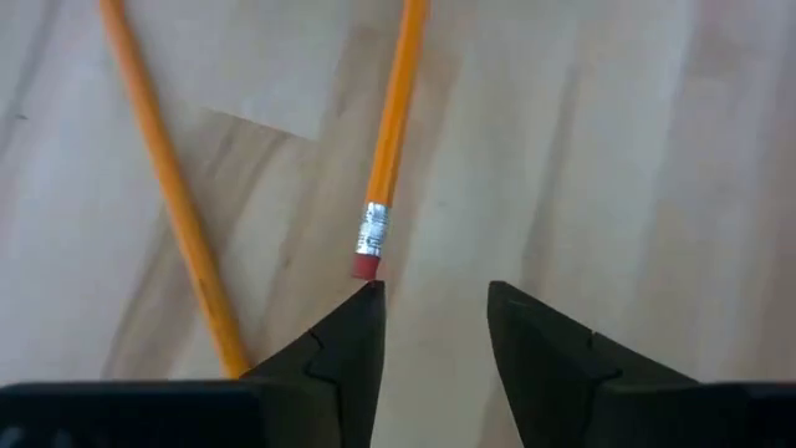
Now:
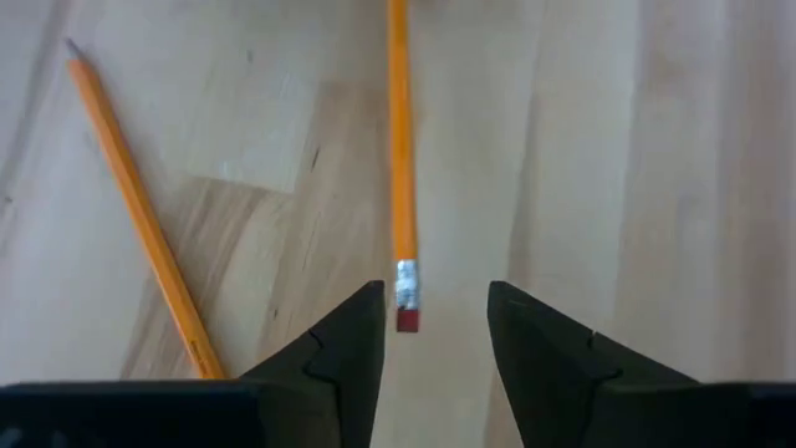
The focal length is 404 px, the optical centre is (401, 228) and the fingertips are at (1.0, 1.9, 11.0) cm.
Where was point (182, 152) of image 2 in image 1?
[203, 86]
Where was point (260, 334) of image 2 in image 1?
[271, 280]
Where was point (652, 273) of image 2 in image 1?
[672, 270]
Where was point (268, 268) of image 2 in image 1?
[284, 212]
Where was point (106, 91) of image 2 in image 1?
[127, 12]
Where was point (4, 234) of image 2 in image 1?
[13, 154]
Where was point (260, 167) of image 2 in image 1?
[283, 109]
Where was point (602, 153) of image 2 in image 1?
[637, 138]
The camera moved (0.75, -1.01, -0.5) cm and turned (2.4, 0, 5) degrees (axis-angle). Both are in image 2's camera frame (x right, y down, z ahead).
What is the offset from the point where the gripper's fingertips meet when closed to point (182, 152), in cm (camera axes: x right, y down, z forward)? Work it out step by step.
In image 1: (203, 86)
Lens distortion: small
Without the rotation = (203, 86) rotated by (-2.4, 0, -5) degrees = (195, 122)
Shift in y = 122 - 152 = -30 px
Pixels from centre = 122 - 228 = -106 px
Depth = (focal length * move down - pixels from centre * move ahead) / shift = (404 * (-1.01) - (-106) * (-0.5)) / (-30) = (-408.04 - 53) / (-30) = -461.04 / (-30) = 15.4 cm
Right of the camera = (x - centre x) * depth / focal length = (182 - 401) * 15.4 / 404 = -8.3 cm
Down from the camera = (y - centre y) * depth / focal length = (152 - 228) * 15.4 / 404 = -2.9 cm
Offset = (right, down, depth) - fingertips = (-8.3, -2.9, 15.4) - (1.0, 1.9, 11.0) = (-9.3, -4.8, 4.4) cm
Between the fingers? no
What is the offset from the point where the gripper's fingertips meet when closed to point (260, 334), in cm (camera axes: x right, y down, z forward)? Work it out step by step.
In image 1: (271, 280)
Lens distortion: small
Without the rotation = (271, 280) rotated by (-2.4, 0, -5) degrees = (276, 309)
Shift in y = 309 - 334 = -25 px
Pixels from centre = 309 - 228 = 81 px
Depth = (focal length * move down - pixels from centre * move ahead) / shift = (404 * (-1.01) - 81 * (-0.5)) / (-25) = (-408.04 - (-40.5)) / (-25) = -367.54 / (-25) = 14.7 cm
Right of the camera = (x - centre x) * depth / focal length = (260 - 401) * 14.7 / 404 = -5.1 cm
Down from the camera = (y - centre y) * depth / focal length = (334 - 228) * 14.7 / 404 = 3.9 cm
Offset = (right, down, depth) - fingertips = (-5.1, 3.9, 14.7) - (1.0, 1.9, 11.0) = (-6.1, 2.0, 3.7) cm
Between the fingers? no
